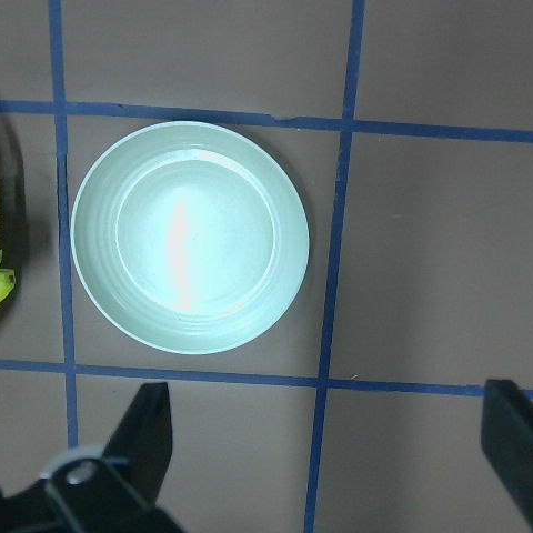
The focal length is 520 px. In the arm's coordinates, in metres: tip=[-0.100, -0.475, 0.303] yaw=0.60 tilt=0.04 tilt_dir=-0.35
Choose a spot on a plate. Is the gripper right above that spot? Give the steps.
Plate: at (189, 235)
Where the gripper would land: (302, 231)
Error right in the image ≈ -0.097 m
Error up in the image ≈ -0.004 m
Image right, in the arm's axes = (cos(yaw), sin(yaw)) = (cos(0.60), sin(0.60)) = (0.825, 0.565)
Image up, in the arm's axes = (-sin(yaw), cos(yaw)) = (-0.565, 0.825)
Move = error right * image right + error up * image up = -0.097 * (0.825, 0.565) + (-0.004) * (-0.565, 0.825) = (-0.078, -0.058) m
Goal = tip + move = (-0.100, -0.475) + (-0.078, -0.058) = (-0.178, -0.533) m
Distance to move = sqrt((-0.078)^2 + (-0.058)^2) = 0.097 m
Lined up (within 0.02 m)? 0.097 >= 0.02, so no
